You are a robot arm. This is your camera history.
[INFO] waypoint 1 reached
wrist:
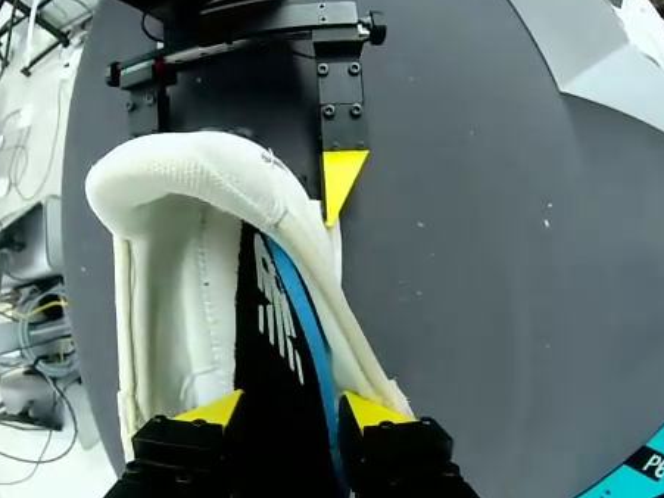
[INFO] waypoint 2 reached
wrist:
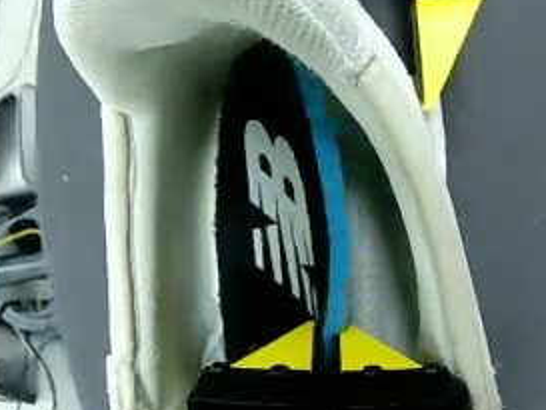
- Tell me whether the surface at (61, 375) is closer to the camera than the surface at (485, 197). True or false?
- False
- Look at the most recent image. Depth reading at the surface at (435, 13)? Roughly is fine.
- 0.11 meters
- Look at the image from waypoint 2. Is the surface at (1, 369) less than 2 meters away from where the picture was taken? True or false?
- True
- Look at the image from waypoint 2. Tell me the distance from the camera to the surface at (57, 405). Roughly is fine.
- 0.75 meters
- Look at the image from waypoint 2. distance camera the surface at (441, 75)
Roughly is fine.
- 0.11 meters
